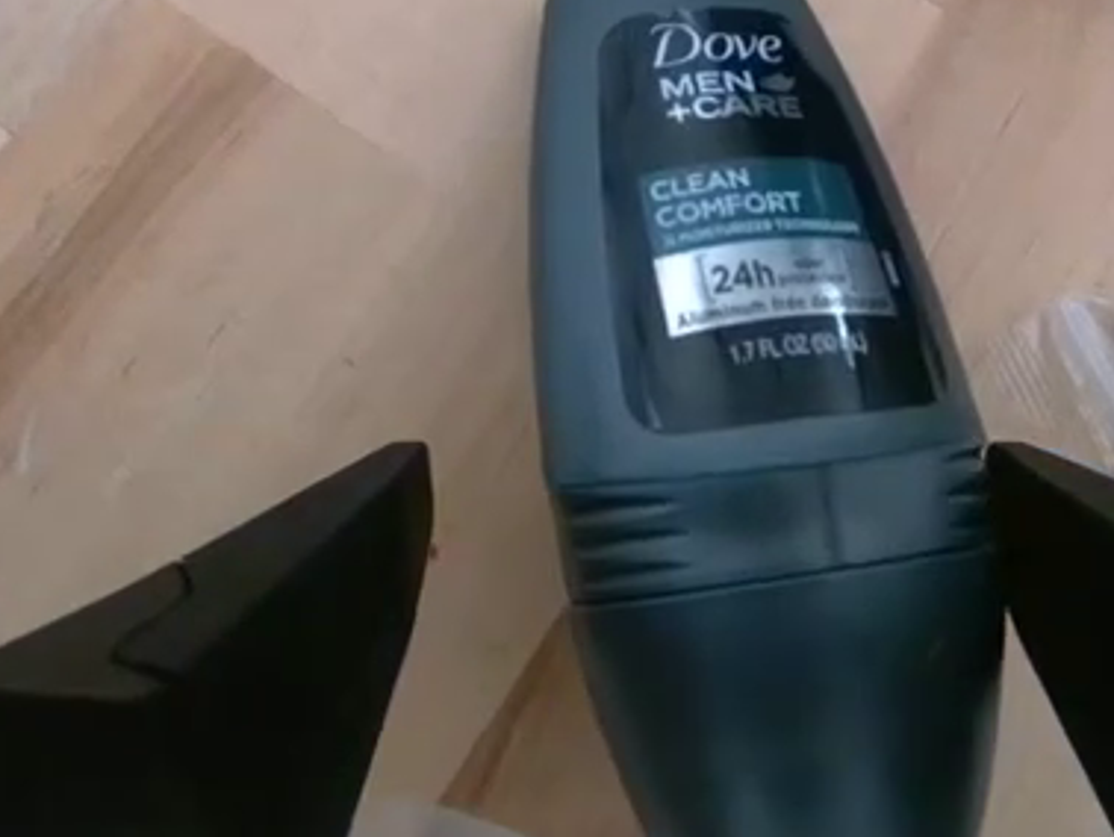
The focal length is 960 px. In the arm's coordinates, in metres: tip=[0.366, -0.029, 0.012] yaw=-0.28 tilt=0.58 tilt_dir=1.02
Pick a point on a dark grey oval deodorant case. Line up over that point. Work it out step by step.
Dark grey oval deodorant case: at (764, 349)
Where the gripper would land: (714, 492)
Gap right in the picture ≈ 0.000 m
Gap up in the picture ≈ 0.012 m
Picture right, in the arm's axes = (cos(yaw), sin(yaw)) = (cos(-0.28), sin(-0.28)) = (0.961, -0.276)
Picture up, in the arm's axes = (-sin(yaw), cos(yaw)) = (0.276, 0.961)
Move = gap right · picture right + gap up · picture up = 0.000 · (0.961, -0.276) + 0.012 · (0.276, 0.961) = (0.003, 0.012) m
New position = tip + move = (0.366, -0.029) + (0.003, 0.012) = (0.369, -0.017) m
Distance to move = √(0.003² + 0.012²) = 0.012 m
Already lined up (within 0.02 m)? 0.012 < 0.02, so yes
